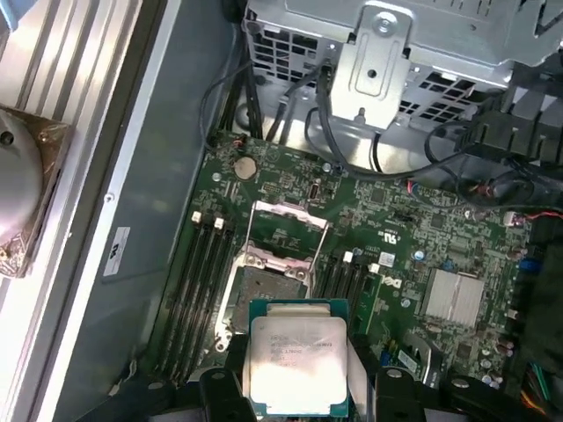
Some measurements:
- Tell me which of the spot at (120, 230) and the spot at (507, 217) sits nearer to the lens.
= spot at (120, 230)
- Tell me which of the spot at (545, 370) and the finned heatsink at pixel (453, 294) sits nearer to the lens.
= spot at (545, 370)
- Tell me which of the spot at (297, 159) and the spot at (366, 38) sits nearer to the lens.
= spot at (366, 38)
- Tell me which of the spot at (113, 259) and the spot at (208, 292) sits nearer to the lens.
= spot at (113, 259)
